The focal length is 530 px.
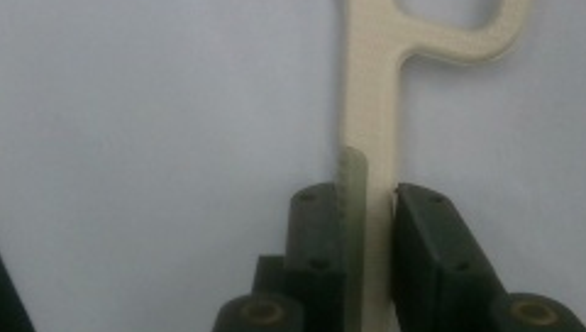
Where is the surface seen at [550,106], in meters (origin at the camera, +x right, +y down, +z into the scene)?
(0.056, -0.013, 0.113)

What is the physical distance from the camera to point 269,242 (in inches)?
4.53

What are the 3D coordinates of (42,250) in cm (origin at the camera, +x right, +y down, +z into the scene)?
(-5.6, 1.9, 12.0)

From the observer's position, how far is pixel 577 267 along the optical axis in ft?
0.358

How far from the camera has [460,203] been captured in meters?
0.112

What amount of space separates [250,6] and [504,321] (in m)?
0.086

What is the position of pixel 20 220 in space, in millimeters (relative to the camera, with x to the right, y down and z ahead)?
(-61, 12, 121)

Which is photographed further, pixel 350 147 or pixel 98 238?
pixel 98 238

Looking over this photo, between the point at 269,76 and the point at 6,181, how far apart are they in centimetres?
6.4

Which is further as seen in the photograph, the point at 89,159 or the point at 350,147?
the point at 89,159

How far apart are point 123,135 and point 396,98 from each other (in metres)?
0.060

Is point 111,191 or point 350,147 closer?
point 350,147

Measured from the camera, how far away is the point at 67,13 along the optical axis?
123mm

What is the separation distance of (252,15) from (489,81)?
0.177ft

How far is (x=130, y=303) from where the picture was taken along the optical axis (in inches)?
4.60

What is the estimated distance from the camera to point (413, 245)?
0.267 ft

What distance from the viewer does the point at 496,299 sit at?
69 millimetres

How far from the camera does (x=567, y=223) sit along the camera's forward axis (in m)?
0.110

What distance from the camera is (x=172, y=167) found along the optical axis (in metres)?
0.119

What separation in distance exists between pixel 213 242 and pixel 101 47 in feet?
0.166

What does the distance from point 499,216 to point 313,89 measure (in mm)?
49
